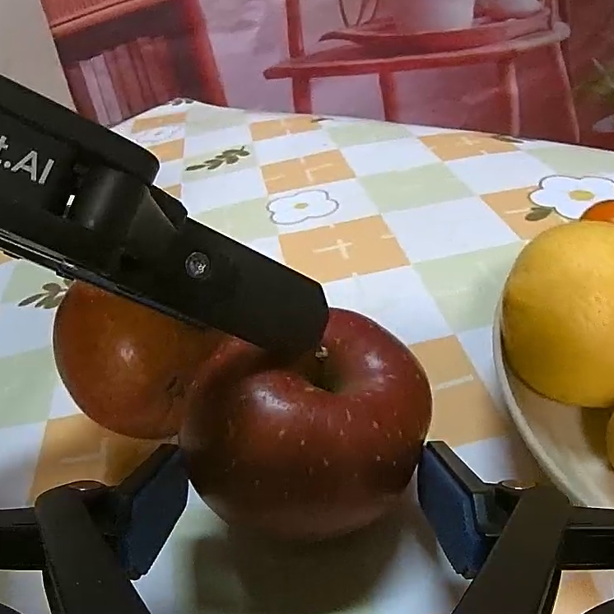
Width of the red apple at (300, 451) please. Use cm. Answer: approximately 3.8 centimetres
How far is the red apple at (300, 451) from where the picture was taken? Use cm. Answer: approximately 11.8 centimetres
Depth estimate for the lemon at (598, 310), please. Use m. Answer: approximately 0.153 metres
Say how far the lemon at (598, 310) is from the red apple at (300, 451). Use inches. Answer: approximately 3.6 inches
